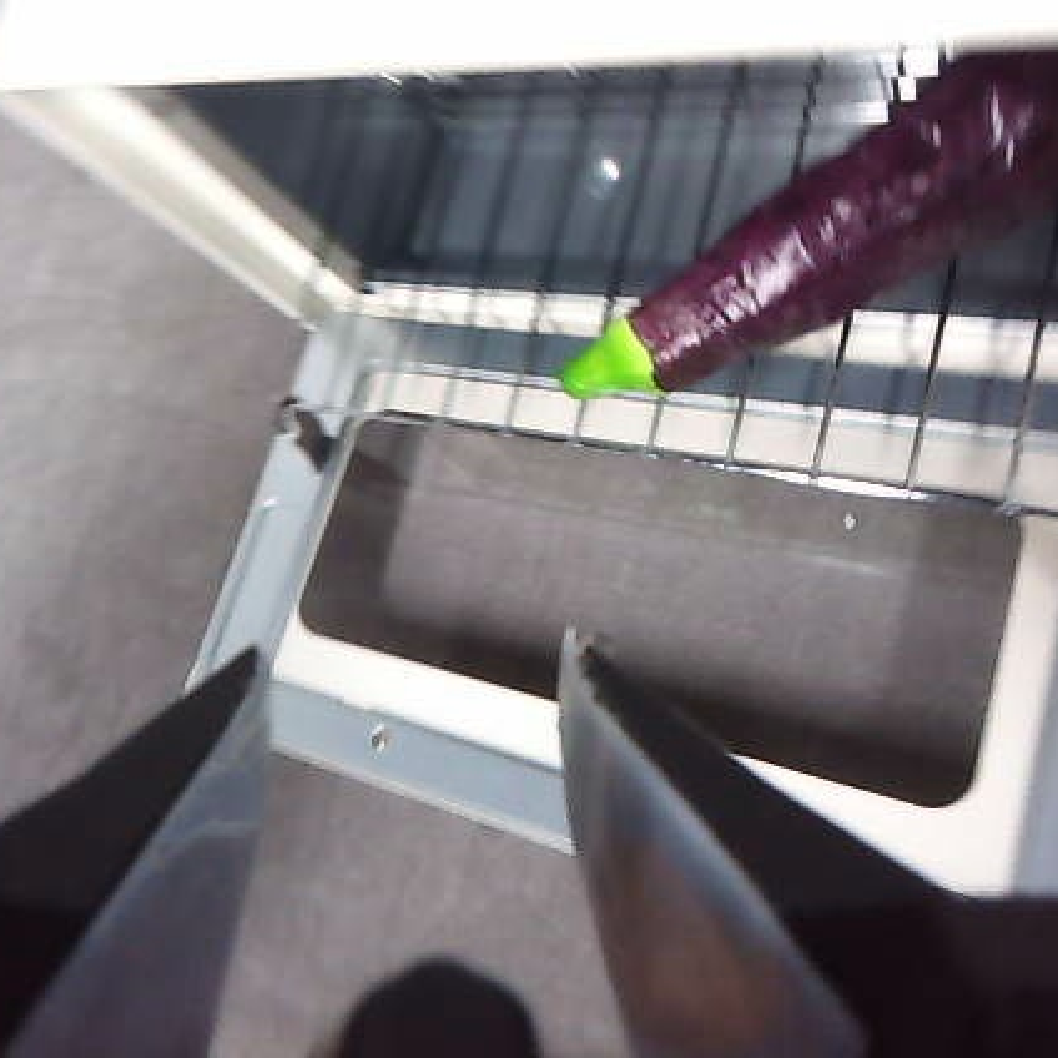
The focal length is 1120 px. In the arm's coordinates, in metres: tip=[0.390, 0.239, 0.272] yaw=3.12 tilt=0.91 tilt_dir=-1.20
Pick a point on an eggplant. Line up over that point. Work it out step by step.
Eggplant: pixel (999, 133)
Where the gripper would land: (782, 873)
Error right in the picture ~ 0.087 m
Error up in the picture ~ 0.139 m
Picture right, in the arm's axes = (cos(yaw), sin(yaw)) = (cos(3.12), sin(3.12)) = (-1.000, 0.022)
Picture up, in the arm's axes = (-sin(yaw), cos(yaw)) = (-0.022, -1.000)
Move = error right * picture right + error up * picture up = 0.087 * (-1.000, 0.022) + 0.139 * (-0.022, -1.000) = (-0.090, -0.137) m
Target = tip + move = (0.390, 0.239) + (-0.090, -0.137) = (0.300, 0.102) m
Length of the move = sqrt((-0.090)**2 + (-0.137)**2) = 0.164 m
Lined up before moving (within 0.02 m)? 0.164 >= 0.02, so no
